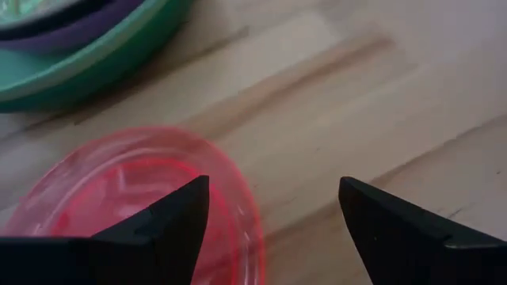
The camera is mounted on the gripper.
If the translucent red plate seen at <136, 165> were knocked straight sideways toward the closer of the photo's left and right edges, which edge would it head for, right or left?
left
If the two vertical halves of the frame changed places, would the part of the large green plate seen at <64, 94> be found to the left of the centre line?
no
